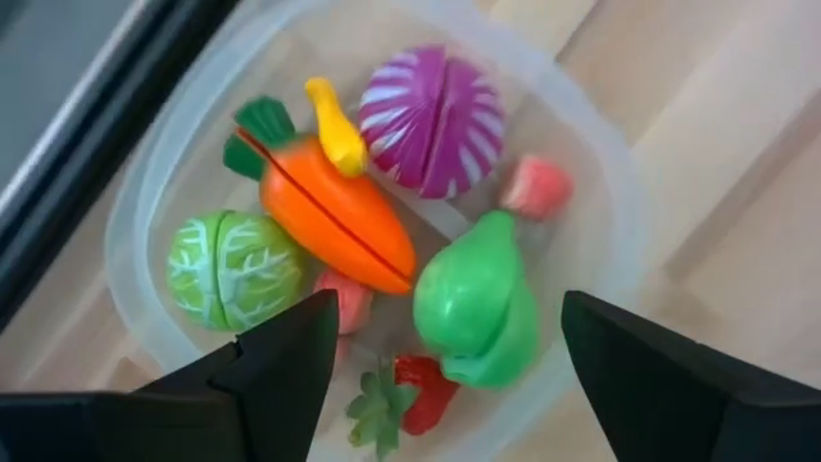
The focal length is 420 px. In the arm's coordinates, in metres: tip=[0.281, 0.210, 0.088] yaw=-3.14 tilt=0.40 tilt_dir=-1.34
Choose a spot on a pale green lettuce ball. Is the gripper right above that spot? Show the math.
Pale green lettuce ball: pixel (235, 271)
Where the gripper would land: (453, 294)
Error right in the picture ≈ -0.079 m
Error up in the picture ≈ 0.007 m
Picture right, in the arm's axes = (cos(yaw), sin(yaw)) = (cos(-3.14), sin(-3.14)) = (-1.000, -0.002)
Picture up, in the arm's axes = (-sin(yaw), cos(yaw)) = (0.002, -1.000)
Move = error right * picture right + error up * picture up = -0.079 * (-1.000, -0.002) + 0.007 * (0.002, -1.000) = (0.079, -0.007) m
New position = tip + move = (0.281, 0.210) + (0.079, -0.007) = (0.360, 0.203) m
Distance to move = sqrt(0.079^2 + (-0.007)^2) = 0.079 m
Lined up (within 0.02 m)? 0.079 >= 0.02, so no
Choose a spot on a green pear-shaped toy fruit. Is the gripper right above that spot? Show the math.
Green pear-shaped toy fruit: pixel (475, 306)
Where the gripper would land: (453, 294)
Error right in the picture ≈ 0.007 m
Error up in the picture ≈ -0.004 m
Picture right, in the arm's axes = (cos(yaw), sin(yaw)) = (cos(-3.14), sin(-3.14)) = (-1.000, -0.002)
Picture up, in the arm's axes = (-sin(yaw), cos(yaw)) = (0.002, -1.000)
Move = error right * picture right + error up * picture up = 0.007 * (-1.000, -0.002) + (-0.004) * (0.002, -1.000) = (-0.007, 0.004) m
New position = tip + move = (0.281, 0.210) + (-0.007, 0.004) = (0.274, 0.214) m
Distance to move = sqrt((-0.007)^2 + 0.004^2) = 0.008 m
Lined up (within 0.02 m)? 0.008 < 0.02, so yes
